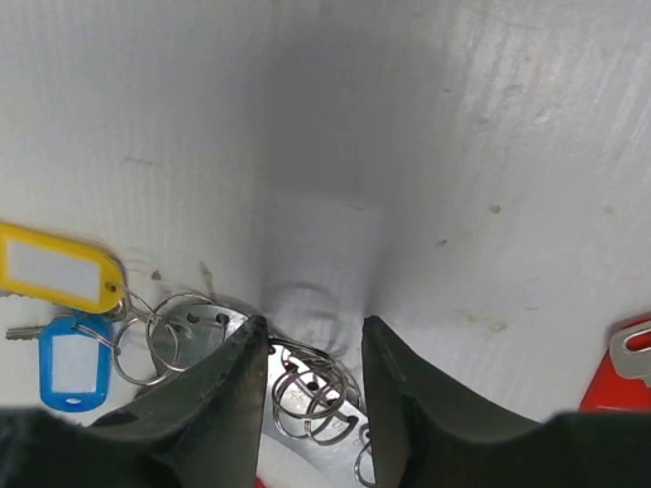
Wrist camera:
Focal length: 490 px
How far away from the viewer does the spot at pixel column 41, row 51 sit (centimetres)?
About 12.2 cm.
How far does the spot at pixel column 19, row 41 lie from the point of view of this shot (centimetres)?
About 12.2 cm.
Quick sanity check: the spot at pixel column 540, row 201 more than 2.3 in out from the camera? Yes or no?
yes
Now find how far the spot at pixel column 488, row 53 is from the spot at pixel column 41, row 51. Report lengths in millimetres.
Close to 108 mm.
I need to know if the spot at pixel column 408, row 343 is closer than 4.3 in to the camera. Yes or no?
no
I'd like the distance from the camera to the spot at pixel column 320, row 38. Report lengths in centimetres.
Approximately 11.6 cm.
